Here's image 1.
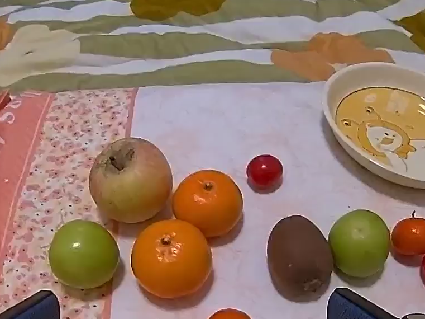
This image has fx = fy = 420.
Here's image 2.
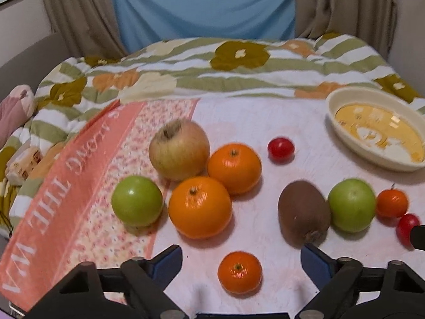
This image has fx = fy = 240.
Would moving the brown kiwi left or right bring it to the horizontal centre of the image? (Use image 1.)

Left

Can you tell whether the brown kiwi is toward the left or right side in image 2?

Right

